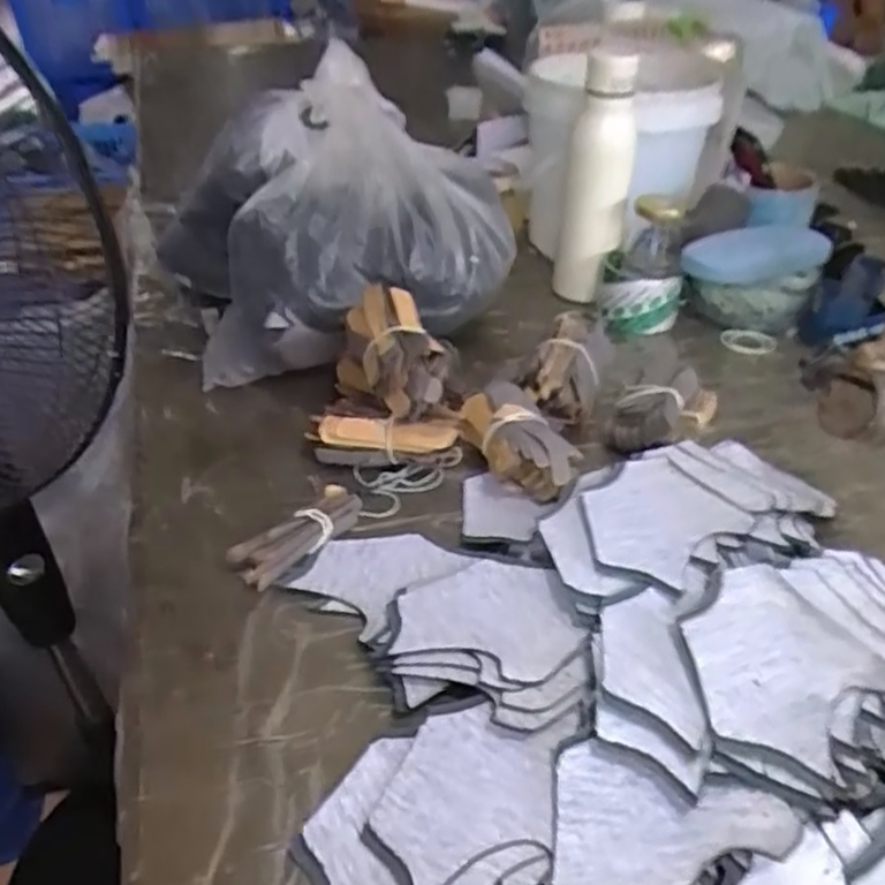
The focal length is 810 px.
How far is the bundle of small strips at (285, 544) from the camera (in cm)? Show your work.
Edge pixels: (241, 577), (356, 495)
Real size ≈ 9.5 cm
Size in pixels = √((356 − 241)² + (577 − 495)²) = 141 px
Depth = focal length × real size ÷ size in pixels = 810 × 9.5 ÷ 141 = 54.6 cm
